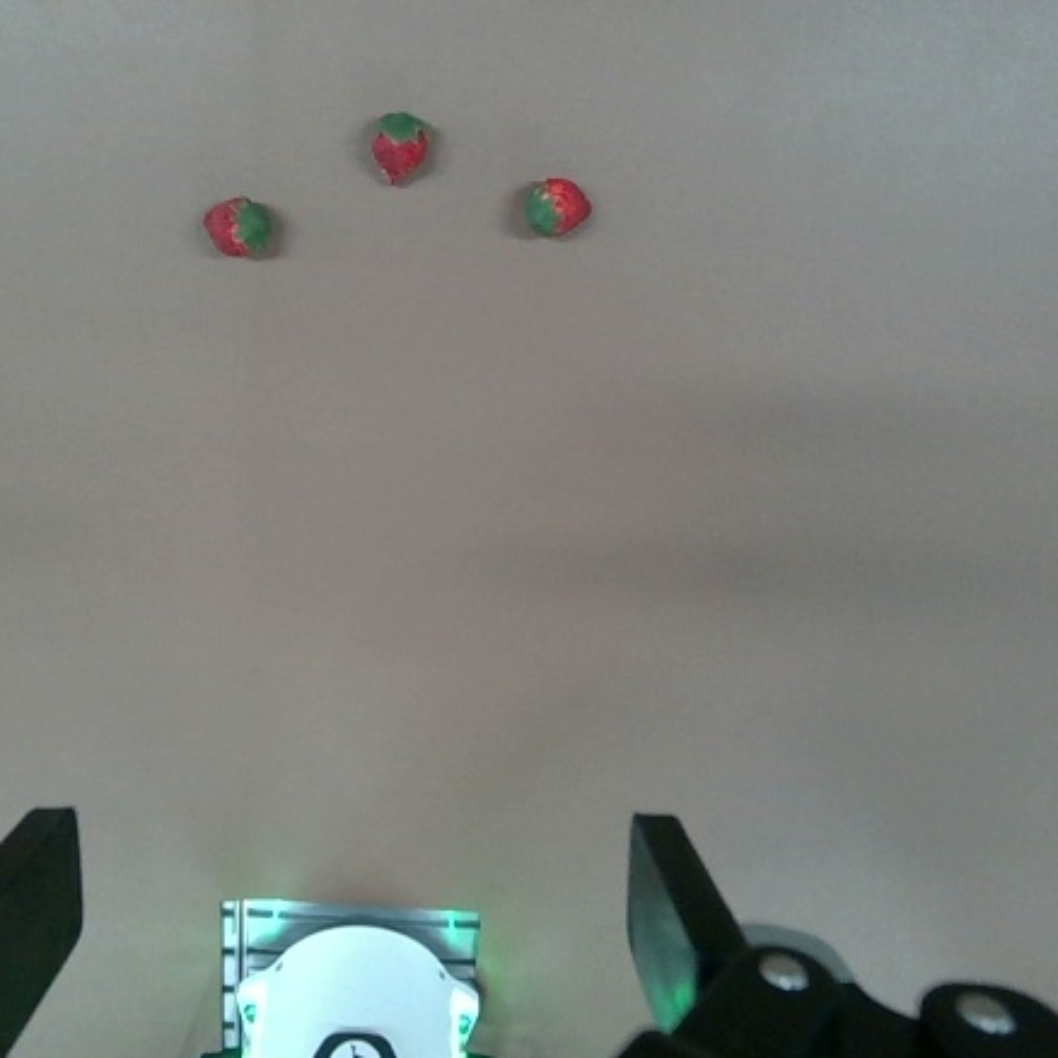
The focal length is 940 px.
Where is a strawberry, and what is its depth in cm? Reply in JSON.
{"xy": [402, 141], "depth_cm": 49.3}
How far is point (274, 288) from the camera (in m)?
0.55
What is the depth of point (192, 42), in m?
0.50
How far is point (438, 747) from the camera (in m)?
0.66
